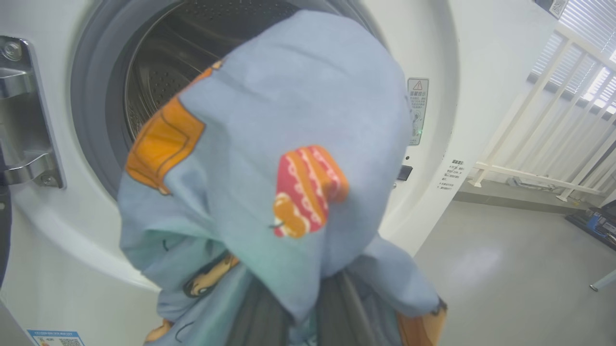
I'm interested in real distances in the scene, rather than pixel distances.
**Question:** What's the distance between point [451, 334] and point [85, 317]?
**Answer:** ~77.5 centimetres.

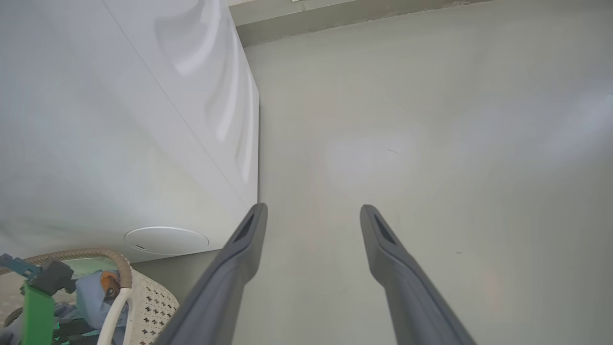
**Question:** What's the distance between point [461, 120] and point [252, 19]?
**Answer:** ~71.1 centimetres.

